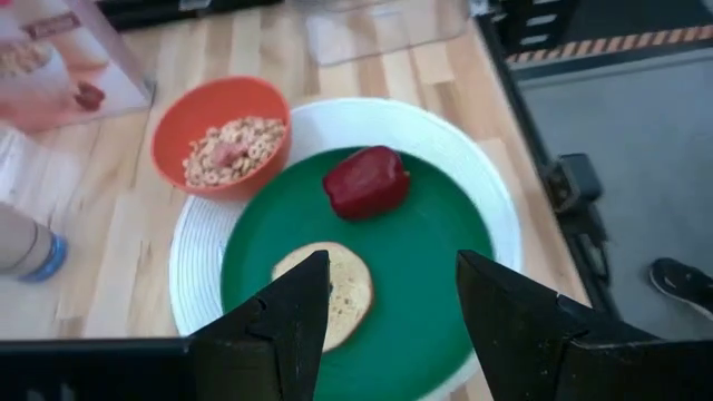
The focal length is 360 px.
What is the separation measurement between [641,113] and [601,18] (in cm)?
62.4

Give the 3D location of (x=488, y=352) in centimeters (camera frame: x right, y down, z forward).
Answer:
(3.0, 3.5, 8.5)

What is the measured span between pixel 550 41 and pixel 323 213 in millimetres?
653

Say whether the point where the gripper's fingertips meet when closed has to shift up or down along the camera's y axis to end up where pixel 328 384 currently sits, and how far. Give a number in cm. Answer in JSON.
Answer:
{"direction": "down", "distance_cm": 14.0}

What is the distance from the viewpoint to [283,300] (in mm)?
72

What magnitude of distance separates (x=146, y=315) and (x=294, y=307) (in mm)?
387

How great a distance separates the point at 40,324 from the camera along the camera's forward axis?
384mm

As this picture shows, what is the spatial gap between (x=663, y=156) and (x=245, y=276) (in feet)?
5.79

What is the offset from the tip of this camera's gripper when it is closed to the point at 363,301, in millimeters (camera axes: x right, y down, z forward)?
(-7, 67, 211)

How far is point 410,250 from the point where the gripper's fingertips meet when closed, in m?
0.26

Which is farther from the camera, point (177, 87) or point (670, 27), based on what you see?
point (670, 27)

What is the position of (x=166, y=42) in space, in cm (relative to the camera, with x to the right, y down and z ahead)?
(-31.8, -26.5, 58.7)

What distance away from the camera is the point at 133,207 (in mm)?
443

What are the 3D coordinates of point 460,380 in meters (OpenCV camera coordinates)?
(0.088, 0.154, 0.313)

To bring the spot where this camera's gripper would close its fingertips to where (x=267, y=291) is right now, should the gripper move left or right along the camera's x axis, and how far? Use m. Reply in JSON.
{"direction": "left", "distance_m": 0.030}

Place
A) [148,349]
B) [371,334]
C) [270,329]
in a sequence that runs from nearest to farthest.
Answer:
[148,349]
[270,329]
[371,334]

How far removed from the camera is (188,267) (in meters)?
0.40

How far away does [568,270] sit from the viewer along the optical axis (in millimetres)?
354

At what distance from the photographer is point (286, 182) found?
0.39 m

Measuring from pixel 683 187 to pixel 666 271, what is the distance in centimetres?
41.5

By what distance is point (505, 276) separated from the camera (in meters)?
0.08

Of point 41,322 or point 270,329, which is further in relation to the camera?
point 41,322

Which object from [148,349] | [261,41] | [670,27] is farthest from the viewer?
[670,27]

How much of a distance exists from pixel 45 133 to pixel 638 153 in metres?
1.88

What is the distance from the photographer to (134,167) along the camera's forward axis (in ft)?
1.55

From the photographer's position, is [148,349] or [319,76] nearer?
[148,349]

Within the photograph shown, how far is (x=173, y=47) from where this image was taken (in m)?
0.58
